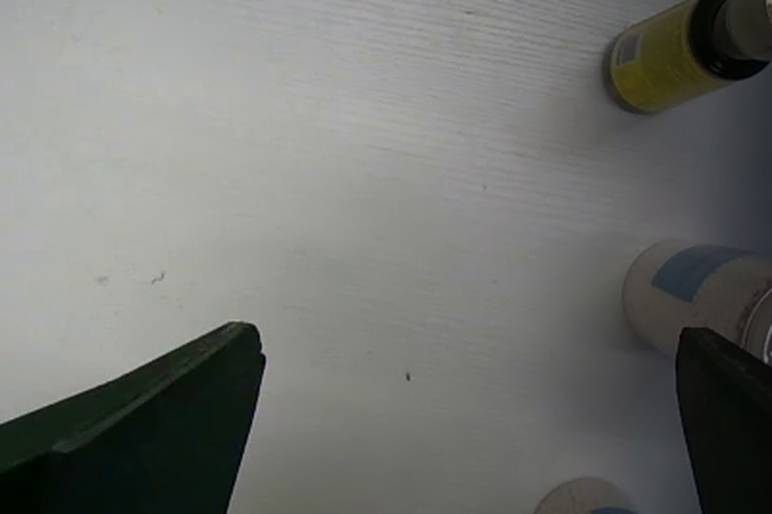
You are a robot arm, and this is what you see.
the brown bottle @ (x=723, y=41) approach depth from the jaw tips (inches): 6.0
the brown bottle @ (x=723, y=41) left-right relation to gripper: right
